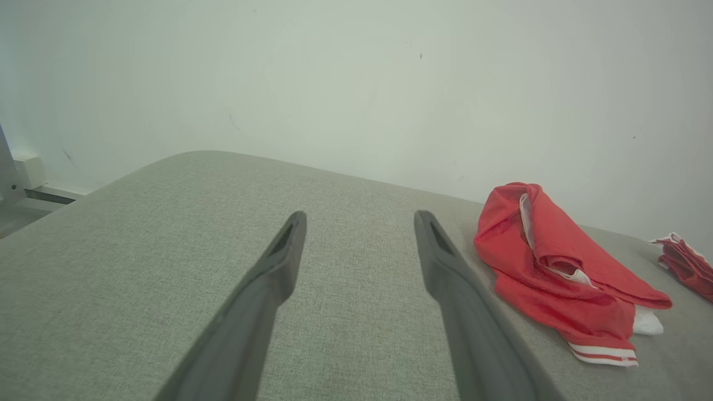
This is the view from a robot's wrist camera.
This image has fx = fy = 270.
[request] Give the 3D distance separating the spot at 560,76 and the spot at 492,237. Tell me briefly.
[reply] I'd say 527 millimeters.
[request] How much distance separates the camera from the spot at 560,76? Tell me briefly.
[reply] 586 millimeters from the camera.
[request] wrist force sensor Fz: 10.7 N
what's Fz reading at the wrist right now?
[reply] The wrist Fz reading is 10.7 N.
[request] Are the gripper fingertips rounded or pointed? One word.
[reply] Rounded
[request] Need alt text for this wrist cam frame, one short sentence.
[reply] A robot gripper over a grey surface with crumpled red and white fabric on the right.
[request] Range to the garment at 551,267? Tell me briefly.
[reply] Looks like 264 millimeters.
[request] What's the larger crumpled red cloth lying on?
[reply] It's lying on the grey fabric-like surface.
